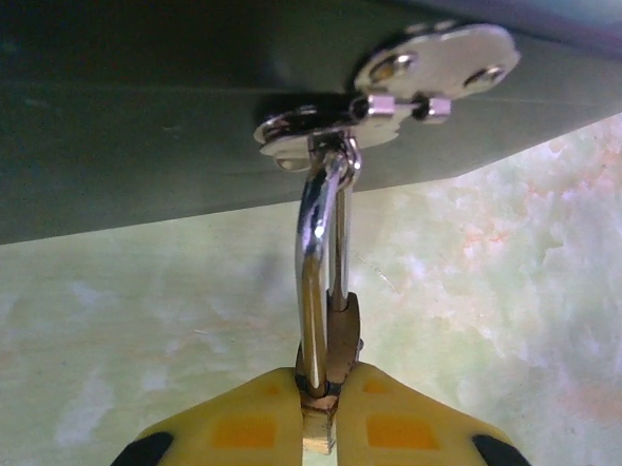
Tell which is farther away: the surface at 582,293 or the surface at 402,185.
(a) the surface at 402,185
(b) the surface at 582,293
(b) the surface at 582,293
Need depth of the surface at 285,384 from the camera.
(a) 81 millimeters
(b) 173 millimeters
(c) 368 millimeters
(a) 81 millimeters
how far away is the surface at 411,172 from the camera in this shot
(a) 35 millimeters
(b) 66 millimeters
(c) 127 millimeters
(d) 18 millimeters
(c) 127 millimeters
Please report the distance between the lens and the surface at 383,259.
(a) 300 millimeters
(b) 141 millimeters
(b) 141 millimeters
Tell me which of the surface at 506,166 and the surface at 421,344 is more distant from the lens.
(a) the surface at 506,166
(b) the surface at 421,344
(a) the surface at 506,166
